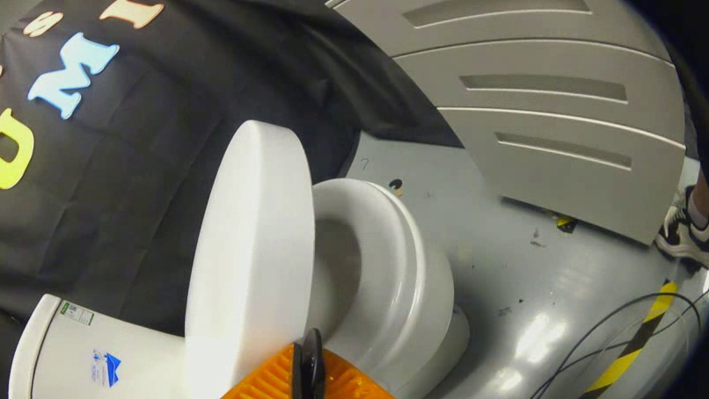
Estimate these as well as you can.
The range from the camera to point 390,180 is 1119 mm.
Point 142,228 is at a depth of 841 mm.
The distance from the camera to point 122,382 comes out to 227 mm.
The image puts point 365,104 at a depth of 1112 mm.
